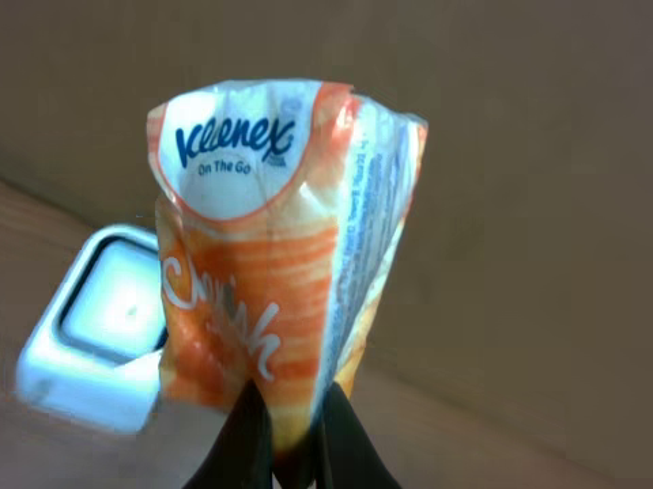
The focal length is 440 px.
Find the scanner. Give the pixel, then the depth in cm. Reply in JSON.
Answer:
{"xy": [99, 326], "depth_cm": 29.2}

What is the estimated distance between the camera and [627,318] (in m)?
0.34

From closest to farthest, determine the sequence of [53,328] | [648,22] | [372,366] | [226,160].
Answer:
[226,160] → [648,22] → [53,328] → [372,366]

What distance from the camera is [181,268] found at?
0.09 meters

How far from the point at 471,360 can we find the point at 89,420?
0.33 m

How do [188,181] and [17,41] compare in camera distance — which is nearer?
[188,181]

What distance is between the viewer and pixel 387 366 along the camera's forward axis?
443mm

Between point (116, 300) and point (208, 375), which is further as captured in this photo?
point (116, 300)

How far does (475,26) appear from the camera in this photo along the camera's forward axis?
0.711 feet

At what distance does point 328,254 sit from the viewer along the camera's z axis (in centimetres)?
7.7

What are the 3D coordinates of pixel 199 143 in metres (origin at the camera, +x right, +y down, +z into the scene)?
(-0.024, -0.019, 0.082)

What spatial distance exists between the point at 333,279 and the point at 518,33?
196mm

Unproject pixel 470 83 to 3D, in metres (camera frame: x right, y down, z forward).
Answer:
(0.076, -0.086, 0.238)

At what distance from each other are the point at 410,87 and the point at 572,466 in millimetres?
429

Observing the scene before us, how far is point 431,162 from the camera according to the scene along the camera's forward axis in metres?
0.28

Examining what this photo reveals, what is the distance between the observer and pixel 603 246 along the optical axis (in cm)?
29.5

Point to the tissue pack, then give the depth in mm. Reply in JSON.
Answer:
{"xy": [268, 231], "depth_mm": 76}

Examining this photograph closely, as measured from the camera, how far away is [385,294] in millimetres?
385

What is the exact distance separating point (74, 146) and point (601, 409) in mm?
538
